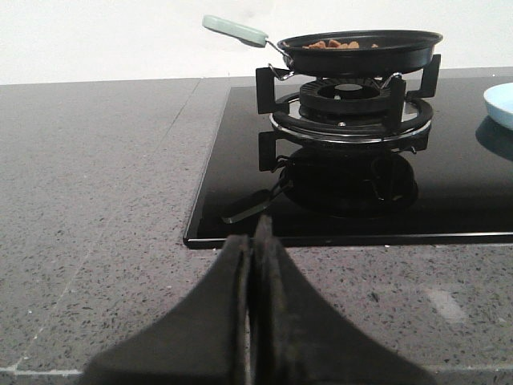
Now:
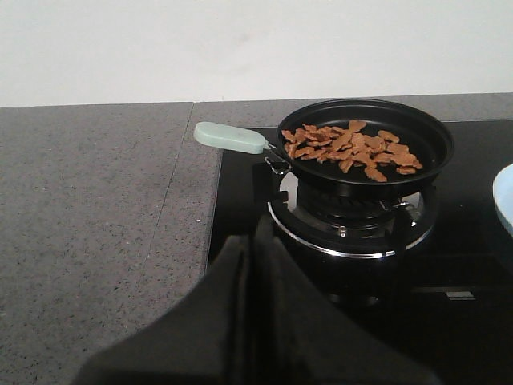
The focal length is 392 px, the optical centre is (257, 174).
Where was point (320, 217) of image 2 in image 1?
[320, 119]
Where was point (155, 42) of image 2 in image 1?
[167, 18]
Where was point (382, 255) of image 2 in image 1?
[381, 140]
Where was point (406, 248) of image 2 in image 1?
[402, 136]
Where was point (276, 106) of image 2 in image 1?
hidden
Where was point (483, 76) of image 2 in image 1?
[471, 51]
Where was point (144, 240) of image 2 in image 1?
[151, 143]
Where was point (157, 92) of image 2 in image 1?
[167, 68]
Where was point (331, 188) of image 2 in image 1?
[329, 64]
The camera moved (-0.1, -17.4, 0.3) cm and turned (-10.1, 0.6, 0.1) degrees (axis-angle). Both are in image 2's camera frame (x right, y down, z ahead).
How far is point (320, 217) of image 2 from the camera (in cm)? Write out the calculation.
Match in image 1: (320, 119)
Lens distortion: small
With the camera's turn undone = (320, 119) rotated by (10.1, -0.6, -0.1) degrees = (318, 46)
Parallax in y = 46 − 217 = -171 px
Pixels from centre = 46 − 174 = -128 px
Depth = (focal length × move down − pixels from centre × move ahead) ÷ parallax = (392 × (-17.4) − (-128) × 0.3) ÷ (-171) = (-6820.8 − (-38.4)) ÷ (-171) = -6782.4 ÷ (-171) = 39.7 cm
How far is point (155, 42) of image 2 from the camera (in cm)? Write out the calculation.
Match in image 1: (167, 18)
Lens distortion: small
With the camera's turn undone = (167, 18) rotated by (10.1, -0.6, -0.1) degrees = (154, -69)
Parallax in y = -69 − 42 = -111 px
Pixels from centre = -69 − 174 = -243 px
Depth = (focal length × move down − pixels from centre × move ahead) ÷ parallax = (392 × (-17.4) − (-243) × 0.3) ÷ (-111) = (-6820.8 − (-72.9)) ÷ (-111) = -6747.9 ÷ (-111) = 60.8 cm
